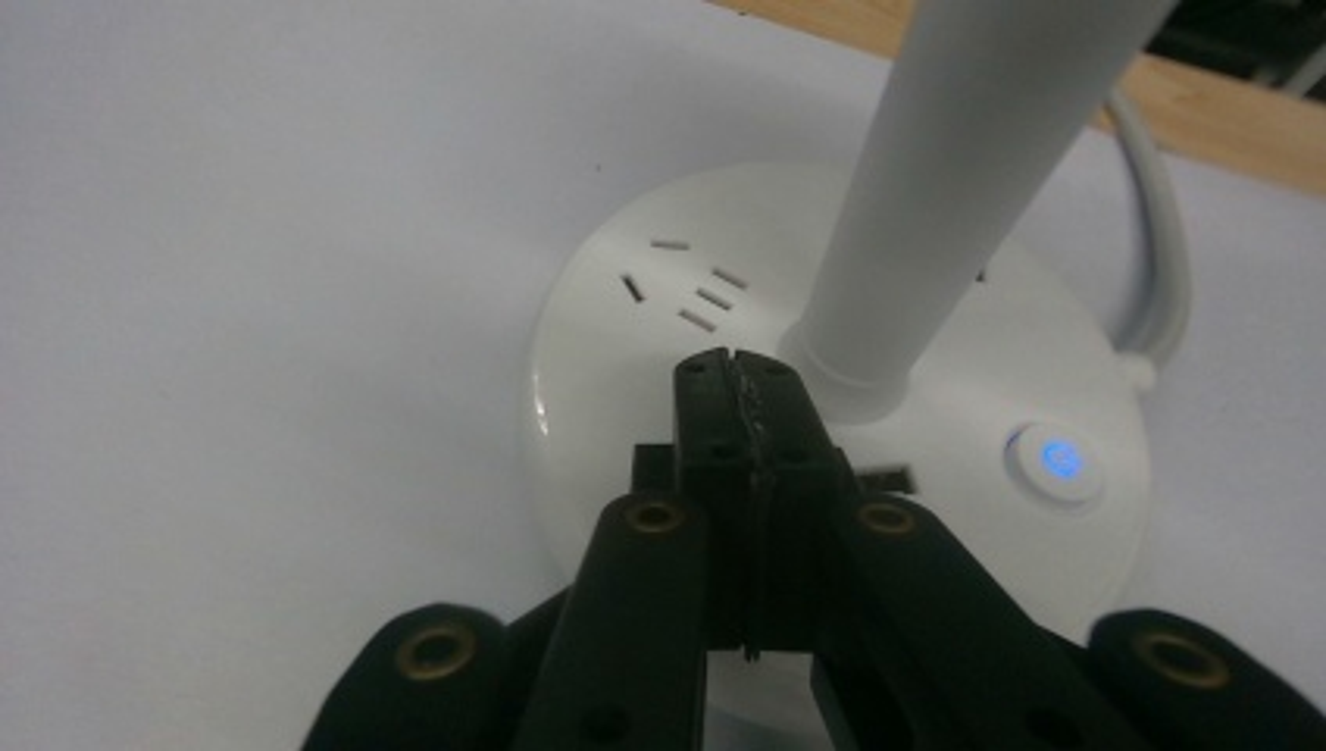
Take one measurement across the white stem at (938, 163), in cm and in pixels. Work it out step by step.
Physical span ≈ 2.2 cm
Edge pixels: (874, 118), (1017, 218)
Apparent span = √((1017 - 874)² + (218 - 118)²) = 174 px
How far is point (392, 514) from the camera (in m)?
0.136
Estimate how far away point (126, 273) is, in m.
0.162
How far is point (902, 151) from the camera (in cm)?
8.1
